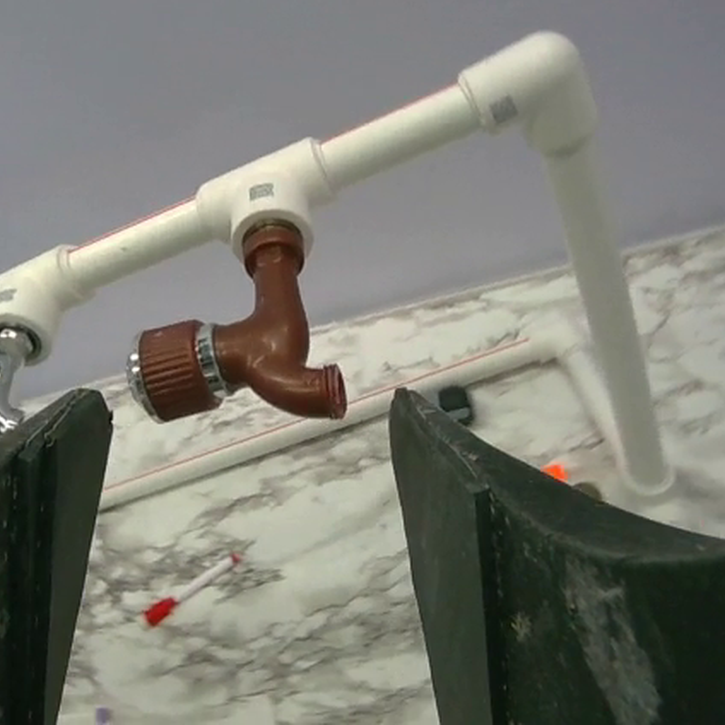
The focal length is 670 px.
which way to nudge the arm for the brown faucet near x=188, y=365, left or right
Going by the photo, left.
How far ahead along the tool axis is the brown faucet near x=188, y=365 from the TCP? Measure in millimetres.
The brown faucet near x=188, y=365 is 66 mm ahead.
